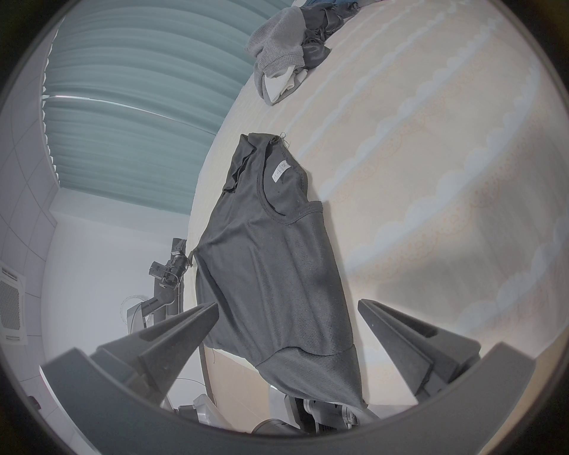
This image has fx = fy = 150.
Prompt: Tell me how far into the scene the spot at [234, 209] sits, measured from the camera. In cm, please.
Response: about 32.1 centimeters

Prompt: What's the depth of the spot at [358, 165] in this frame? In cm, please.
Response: about 12.7 centimeters

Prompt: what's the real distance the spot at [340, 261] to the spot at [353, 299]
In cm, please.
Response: about 3.4 centimeters

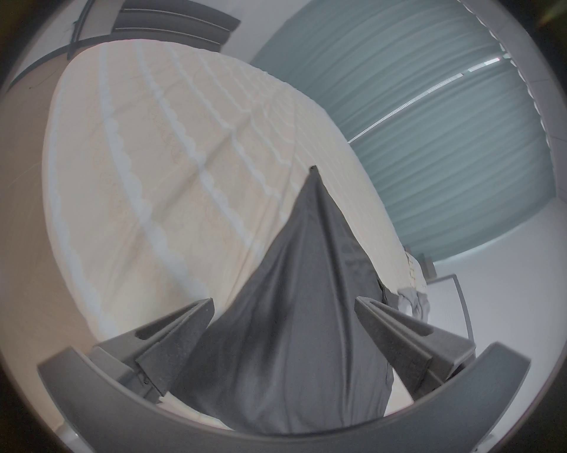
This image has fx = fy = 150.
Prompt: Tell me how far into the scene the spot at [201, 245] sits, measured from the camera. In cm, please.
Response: about 13.0 centimeters

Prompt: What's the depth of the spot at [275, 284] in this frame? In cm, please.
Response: about 15.9 centimeters

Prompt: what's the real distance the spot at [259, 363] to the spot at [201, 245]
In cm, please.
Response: about 12.3 centimeters

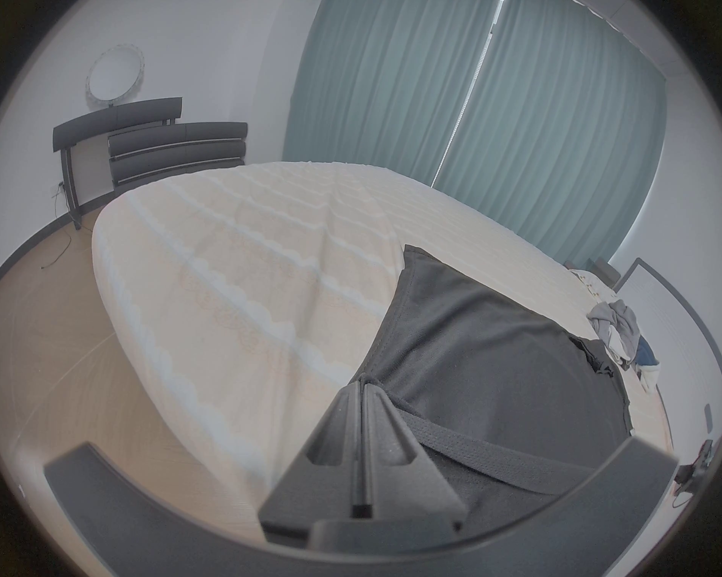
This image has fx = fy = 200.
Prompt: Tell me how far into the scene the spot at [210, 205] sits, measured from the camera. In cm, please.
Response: about 23.8 centimeters

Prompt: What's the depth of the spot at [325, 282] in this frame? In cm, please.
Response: about 18.9 centimeters

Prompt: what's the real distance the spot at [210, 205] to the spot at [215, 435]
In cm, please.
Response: about 30.0 centimeters

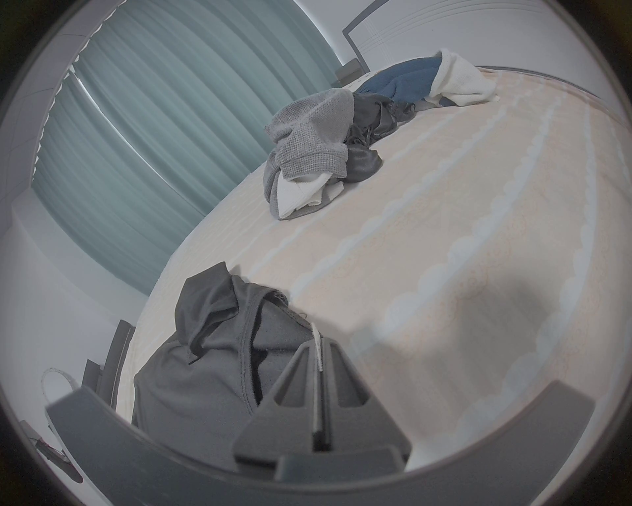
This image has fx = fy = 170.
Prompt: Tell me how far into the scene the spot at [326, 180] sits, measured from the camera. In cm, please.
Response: about 19.0 centimeters

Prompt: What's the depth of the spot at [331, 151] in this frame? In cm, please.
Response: about 17.6 centimeters

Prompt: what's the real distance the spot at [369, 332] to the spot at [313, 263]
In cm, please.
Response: about 8.7 centimeters

